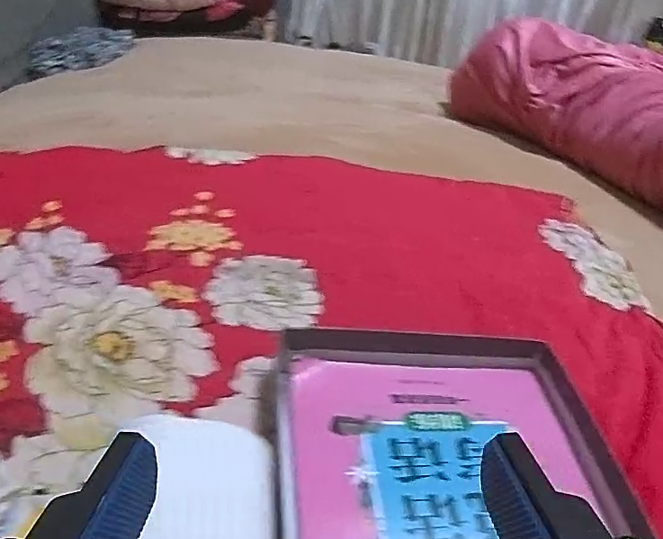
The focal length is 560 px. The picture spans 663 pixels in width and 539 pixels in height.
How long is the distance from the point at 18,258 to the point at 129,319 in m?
0.163

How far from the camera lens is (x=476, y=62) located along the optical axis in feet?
3.699

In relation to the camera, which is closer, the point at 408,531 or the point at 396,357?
the point at 408,531

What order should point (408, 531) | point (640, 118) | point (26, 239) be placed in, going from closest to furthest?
point (408, 531) → point (26, 239) → point (640, 118)

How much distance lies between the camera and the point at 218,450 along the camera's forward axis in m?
0.258

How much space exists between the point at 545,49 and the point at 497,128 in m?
0.210

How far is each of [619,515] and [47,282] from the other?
0.520 m

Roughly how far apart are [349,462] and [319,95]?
974mm

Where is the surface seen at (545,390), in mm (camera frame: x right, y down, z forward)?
(178, 98, 429)

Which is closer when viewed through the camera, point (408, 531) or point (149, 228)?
point (408, 531)

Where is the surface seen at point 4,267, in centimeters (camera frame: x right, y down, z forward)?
(-32.5, -0.5, 48.6)

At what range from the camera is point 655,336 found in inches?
20.44

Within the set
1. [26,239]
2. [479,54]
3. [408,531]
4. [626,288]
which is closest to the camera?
[408,531]

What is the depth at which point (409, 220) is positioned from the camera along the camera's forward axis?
2.182ft

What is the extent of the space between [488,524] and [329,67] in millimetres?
1369

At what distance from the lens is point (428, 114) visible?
1.175 metres

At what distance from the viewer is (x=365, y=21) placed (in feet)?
8.864

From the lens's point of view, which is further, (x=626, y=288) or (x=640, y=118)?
(x=640, y=118)

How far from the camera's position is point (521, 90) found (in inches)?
41.22

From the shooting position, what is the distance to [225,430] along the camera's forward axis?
27.0 centimetres

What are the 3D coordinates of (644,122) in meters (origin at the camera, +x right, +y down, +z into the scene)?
(0.564, -0.270, 0.865)

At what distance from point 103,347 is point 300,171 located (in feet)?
1.280

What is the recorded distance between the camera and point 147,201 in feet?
2.064
